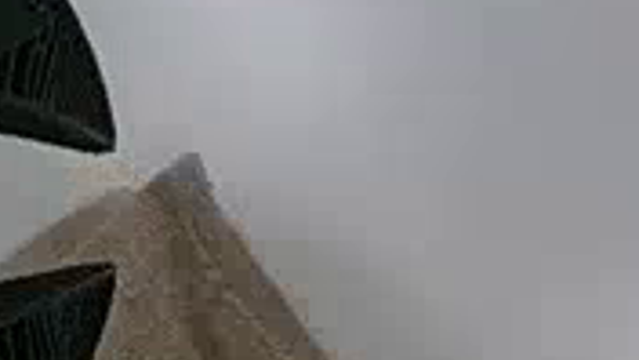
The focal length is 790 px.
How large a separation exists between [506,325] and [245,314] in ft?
0.312

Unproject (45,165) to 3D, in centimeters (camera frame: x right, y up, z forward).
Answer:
(-9.1, 0.5, 27.2)

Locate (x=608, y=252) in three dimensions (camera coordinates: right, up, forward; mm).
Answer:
(115, -29, 303)

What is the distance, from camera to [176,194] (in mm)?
273

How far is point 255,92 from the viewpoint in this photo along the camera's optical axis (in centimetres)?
30.1

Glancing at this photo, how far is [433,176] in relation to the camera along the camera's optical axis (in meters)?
0.301

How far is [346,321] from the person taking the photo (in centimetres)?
26.6

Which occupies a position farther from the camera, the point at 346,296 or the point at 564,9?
the point at 564,9

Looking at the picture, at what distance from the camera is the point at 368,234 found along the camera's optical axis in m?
0.285

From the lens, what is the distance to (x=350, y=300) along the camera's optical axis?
0.887 feet

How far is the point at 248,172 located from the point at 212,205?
2.0 cm

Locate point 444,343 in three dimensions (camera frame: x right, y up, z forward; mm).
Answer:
(44, -57, 271)

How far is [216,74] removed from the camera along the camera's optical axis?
0.989ft

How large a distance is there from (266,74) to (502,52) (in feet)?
0.343

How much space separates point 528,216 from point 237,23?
136mm

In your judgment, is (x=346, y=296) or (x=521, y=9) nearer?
(x=346, y=296)

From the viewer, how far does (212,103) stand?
0.968 ft

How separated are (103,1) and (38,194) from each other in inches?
3.24

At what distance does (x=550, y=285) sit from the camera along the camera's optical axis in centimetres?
29.1

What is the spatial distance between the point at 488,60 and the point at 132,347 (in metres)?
0.187
